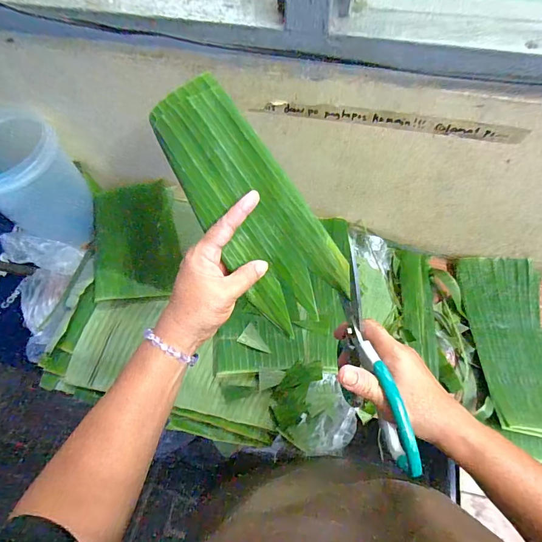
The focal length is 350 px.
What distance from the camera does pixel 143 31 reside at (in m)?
0.44

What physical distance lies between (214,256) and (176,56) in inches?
11.32

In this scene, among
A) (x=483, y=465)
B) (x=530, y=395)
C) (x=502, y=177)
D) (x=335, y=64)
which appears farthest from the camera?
(x=530, y=395)

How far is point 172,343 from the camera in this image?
319 mm

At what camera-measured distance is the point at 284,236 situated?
354 millimetres

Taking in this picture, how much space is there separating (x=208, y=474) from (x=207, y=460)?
0.02m

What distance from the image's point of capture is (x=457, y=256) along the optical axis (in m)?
0.65

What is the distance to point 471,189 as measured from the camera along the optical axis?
509 mm

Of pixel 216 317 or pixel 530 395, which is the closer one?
pixel 216 317

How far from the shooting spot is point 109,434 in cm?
30.5

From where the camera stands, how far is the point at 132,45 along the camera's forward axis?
17.89 inches

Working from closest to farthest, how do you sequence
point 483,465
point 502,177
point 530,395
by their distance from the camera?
point 483,465
point 502,177
point 530,395

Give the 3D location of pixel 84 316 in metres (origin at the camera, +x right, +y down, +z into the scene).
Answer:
(-0.303, 0.073, 0.574)

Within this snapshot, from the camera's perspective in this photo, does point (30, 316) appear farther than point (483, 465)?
Yes

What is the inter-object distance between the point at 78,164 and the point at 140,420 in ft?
1.71

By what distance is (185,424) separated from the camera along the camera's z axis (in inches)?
19.42

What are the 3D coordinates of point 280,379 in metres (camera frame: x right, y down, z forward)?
(0.013, 0.154, 0.503)

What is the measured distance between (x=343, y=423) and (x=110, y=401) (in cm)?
32.4

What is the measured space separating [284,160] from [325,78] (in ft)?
0.50

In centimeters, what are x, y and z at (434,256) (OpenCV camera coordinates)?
(31.4, -2.9, 68.1)

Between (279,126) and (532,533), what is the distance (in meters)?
0.51

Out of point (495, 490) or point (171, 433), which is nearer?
point (495, 490)

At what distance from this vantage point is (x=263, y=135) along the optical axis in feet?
1.71
